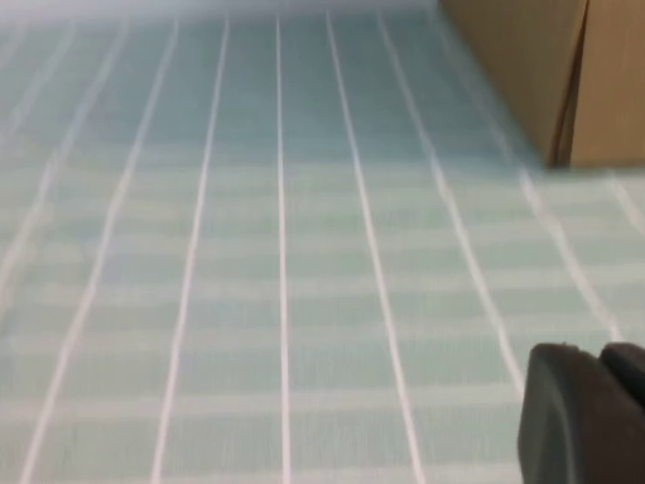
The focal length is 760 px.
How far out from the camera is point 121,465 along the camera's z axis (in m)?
0.28

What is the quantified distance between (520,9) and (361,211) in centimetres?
17.7

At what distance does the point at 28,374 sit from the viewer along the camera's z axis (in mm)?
316

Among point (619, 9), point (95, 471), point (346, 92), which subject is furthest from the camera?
point (346, 92)

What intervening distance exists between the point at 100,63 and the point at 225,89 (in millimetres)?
116

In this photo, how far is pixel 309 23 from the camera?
67.6 centimetres

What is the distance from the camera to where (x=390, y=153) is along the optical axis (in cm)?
47.6

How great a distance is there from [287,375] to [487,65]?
1.107 feet

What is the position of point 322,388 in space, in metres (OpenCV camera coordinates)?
(0.000, 0.059, 0.309)

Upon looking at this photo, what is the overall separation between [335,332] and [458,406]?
6.4 cm

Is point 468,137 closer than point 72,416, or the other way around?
point 72,416

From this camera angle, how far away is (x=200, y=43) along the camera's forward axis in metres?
0.64

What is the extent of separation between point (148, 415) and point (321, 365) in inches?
2.87

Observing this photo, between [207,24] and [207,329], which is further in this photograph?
[207,24]

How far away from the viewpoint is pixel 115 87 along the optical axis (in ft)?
1.85

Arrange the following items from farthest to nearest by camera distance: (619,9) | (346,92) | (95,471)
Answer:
(346,92) > (619,9) > (95,471)

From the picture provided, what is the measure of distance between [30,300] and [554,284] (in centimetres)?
24.6

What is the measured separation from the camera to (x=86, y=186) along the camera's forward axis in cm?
44.5

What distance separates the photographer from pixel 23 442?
0.29 m

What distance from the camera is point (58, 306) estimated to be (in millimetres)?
352

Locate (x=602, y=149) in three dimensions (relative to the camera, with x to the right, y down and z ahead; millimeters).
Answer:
(159, -52, 445)

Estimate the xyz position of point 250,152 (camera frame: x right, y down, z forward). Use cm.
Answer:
(-4.5, -5.7, 47.9)

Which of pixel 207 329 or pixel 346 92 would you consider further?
pixel 346 92
